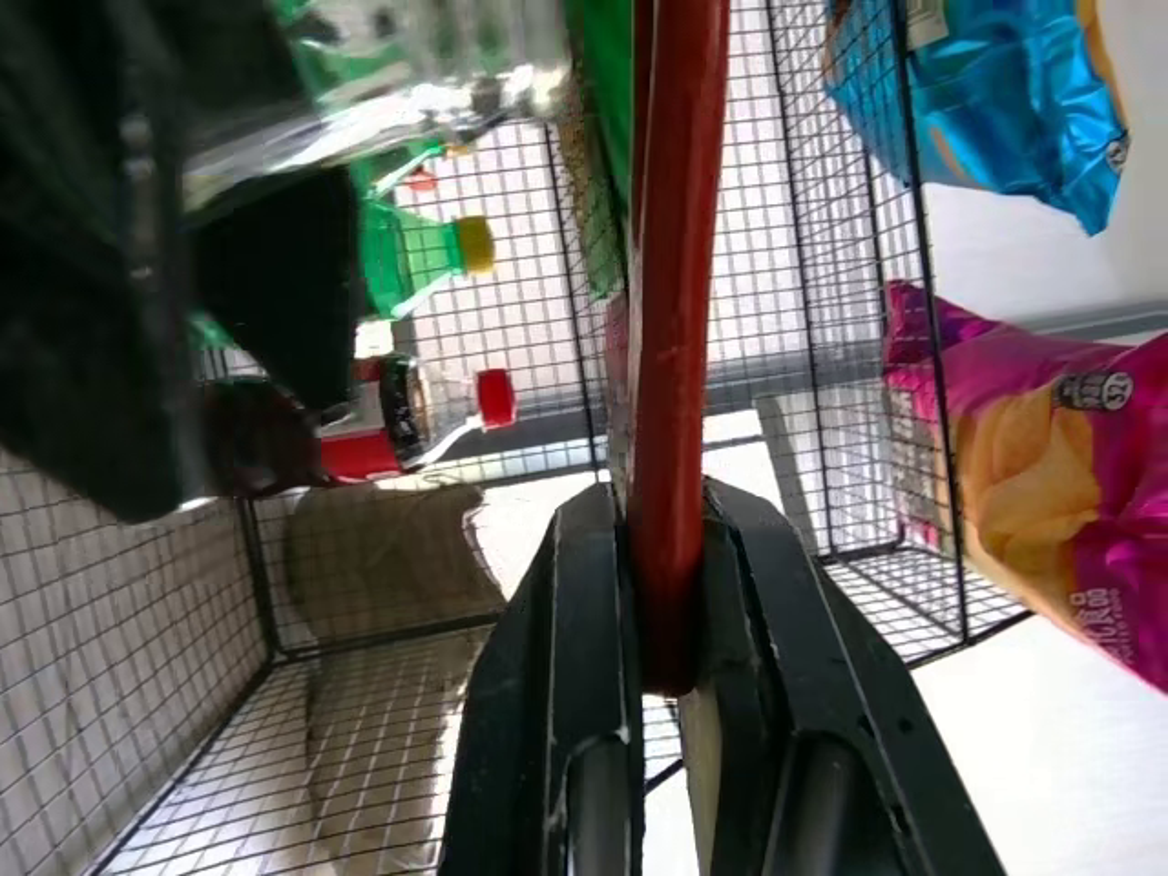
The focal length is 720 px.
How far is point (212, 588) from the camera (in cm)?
33.8
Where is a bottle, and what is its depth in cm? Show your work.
Pixel: (415, 409)
Endpoints: (404, 356), (425, 464)
Size in the image = sqrt((425 - 404)^2 + (464 - 356)^2) = 110 px
True size: about 5.4 cm
Depth = focal length * true size / size in the image = 720 * 5.4 / 110 = 35.3 cm
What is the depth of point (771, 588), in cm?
6.8
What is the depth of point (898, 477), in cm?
36.5
